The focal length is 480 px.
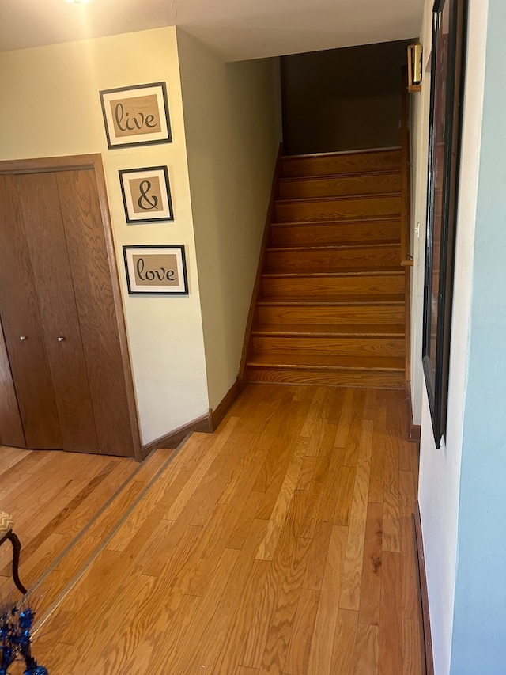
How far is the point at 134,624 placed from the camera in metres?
1.63

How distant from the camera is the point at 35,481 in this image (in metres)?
3.04

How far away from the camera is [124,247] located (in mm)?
2795

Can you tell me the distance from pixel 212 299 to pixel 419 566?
1.84 m

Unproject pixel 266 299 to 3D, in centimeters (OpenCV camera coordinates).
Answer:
(11, -31, 395)

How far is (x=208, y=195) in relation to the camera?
9.39 feet

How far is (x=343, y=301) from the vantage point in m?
3.77

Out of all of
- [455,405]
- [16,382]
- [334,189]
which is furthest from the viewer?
[334,189]

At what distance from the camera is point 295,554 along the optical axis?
1.90 m

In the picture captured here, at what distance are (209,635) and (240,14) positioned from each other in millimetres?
2618

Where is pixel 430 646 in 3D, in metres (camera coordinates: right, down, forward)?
(0.53, 0.92, 1.42)

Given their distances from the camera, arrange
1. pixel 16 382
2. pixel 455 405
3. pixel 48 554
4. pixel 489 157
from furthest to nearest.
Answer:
pixel 16 382
pixel 48 554
pixel 455 405
pixel 489 157

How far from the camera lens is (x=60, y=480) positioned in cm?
304

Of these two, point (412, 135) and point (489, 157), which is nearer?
point (489, 157)

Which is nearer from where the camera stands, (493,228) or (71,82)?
(493,228)

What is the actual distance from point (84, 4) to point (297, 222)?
253 centimetres

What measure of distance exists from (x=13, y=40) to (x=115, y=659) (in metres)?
2.84

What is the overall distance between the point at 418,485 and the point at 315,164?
3.49 metres

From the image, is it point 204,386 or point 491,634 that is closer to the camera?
point 491,634

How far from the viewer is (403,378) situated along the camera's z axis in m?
3.33

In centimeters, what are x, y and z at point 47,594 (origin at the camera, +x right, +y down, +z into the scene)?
(-82, 102, 188)

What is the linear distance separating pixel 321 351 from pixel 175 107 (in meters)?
1.97

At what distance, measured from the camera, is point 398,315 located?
11.9 ft
